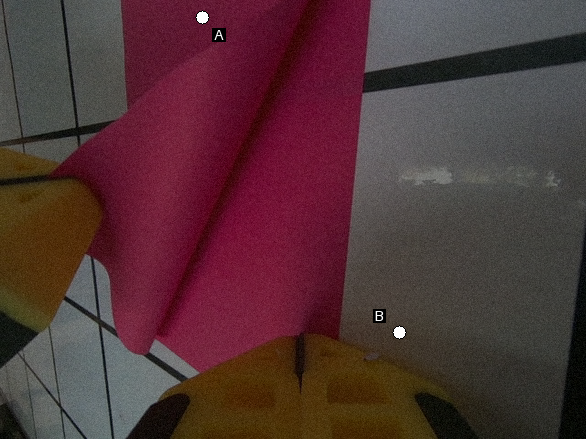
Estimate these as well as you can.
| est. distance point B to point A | 0.100 m |
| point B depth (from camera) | 0.077 m |
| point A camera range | 0.103 m |
